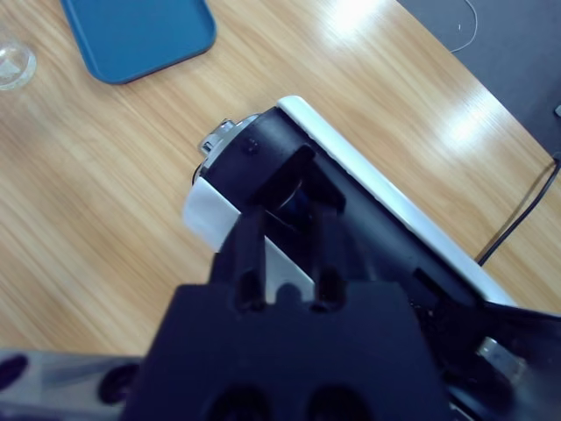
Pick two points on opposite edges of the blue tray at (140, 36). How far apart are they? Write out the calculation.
Real size ≈ 17.2 cm
Edge pixels: (76, 42), (214, 42)
Apparent size = 214 - 76 = 138 px
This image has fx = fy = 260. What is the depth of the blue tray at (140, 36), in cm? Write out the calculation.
Depth = focal length × real size / apparent size = 260 × 17.2 / 138 = 32.4 cm
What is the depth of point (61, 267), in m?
0.304
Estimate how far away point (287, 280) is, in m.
0.114
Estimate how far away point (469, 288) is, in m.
0.124
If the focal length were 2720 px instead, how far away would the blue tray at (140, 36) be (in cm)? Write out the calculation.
Depth = focal length × real size / apparent size = 2720 × 17.2 / 138 = 339.0 cm
